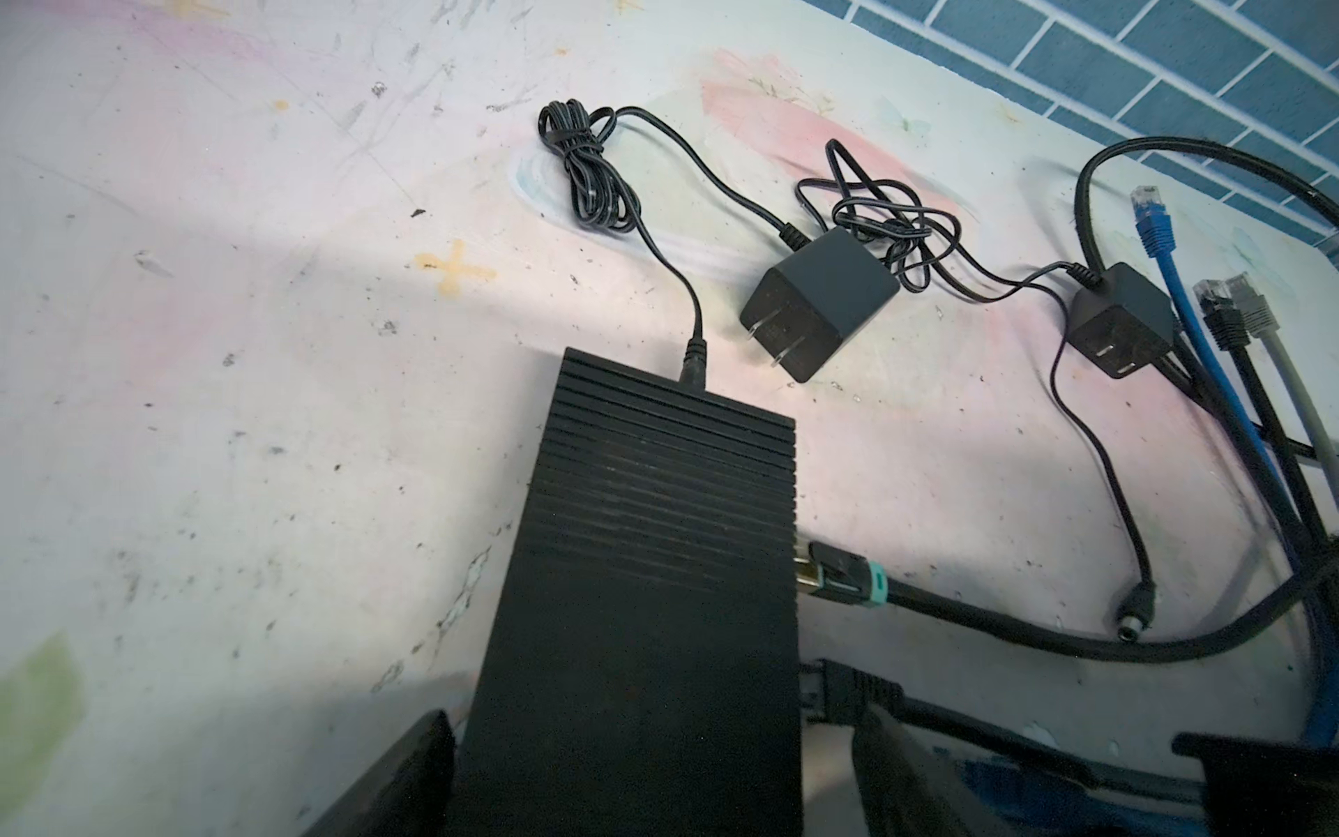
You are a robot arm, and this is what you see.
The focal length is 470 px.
Prompt: Would the gripper, opening to 10 mm, be too small for the adapter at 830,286? Return a boolean.
Response: True

Prompt: From where the camera sits, is the ribbed black box at 634,730 closer or farther than the adapter?
Response: Closer

Prompt: On screen, must the adapter move down or up to reach the ribbed black box at 634,730?
Response: Down

